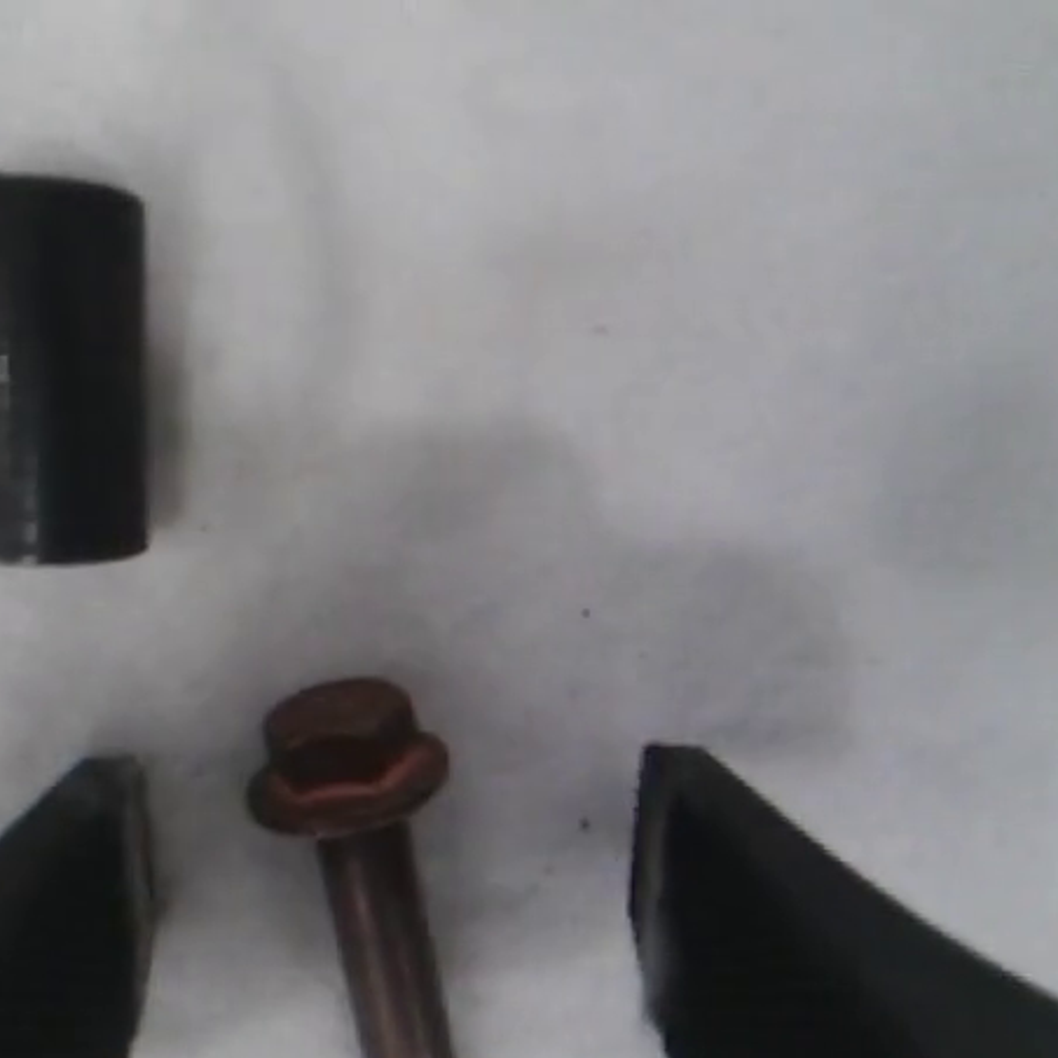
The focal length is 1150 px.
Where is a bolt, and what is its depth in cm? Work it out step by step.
Position in the image: (356, 766)
Endpoints: (342, 682), (361, 1045)
Size in pixels = √((361 − 342)² + (1045 − 682)²) = 363 px
Real size ≈ 3.8 cm
Depth = focal length × real size ÷ size in pixels = 1150 × 3.8 ÷ 363 = 12.0 cm
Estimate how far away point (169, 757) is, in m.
0.125
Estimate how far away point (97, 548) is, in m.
0.108
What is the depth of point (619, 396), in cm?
12.5
